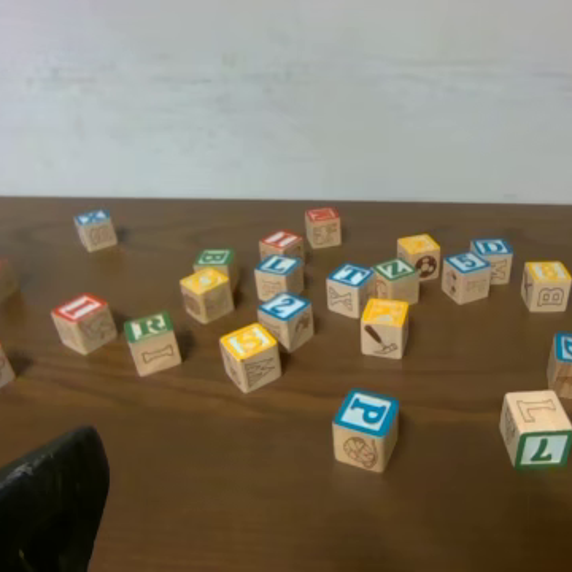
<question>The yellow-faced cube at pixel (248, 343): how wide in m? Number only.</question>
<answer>0.038</answer>
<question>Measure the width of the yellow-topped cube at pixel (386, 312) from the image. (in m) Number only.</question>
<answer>0.033</answer>
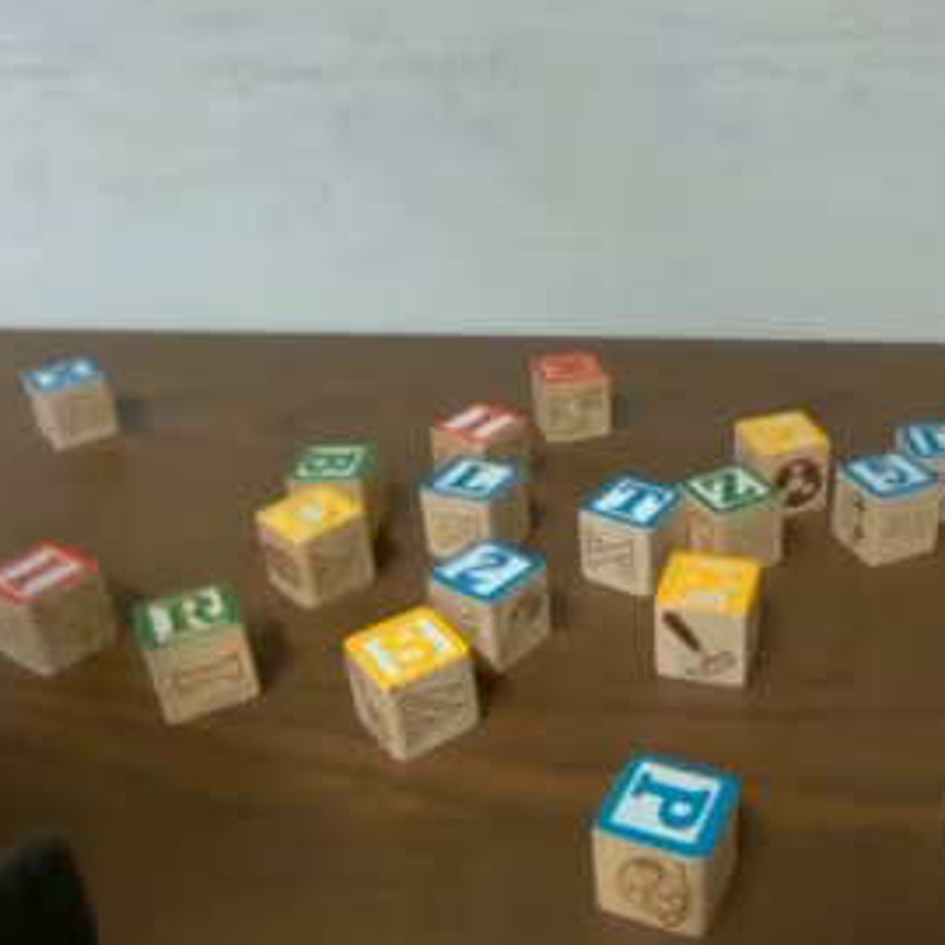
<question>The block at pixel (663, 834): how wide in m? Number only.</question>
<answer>0.036</answer>
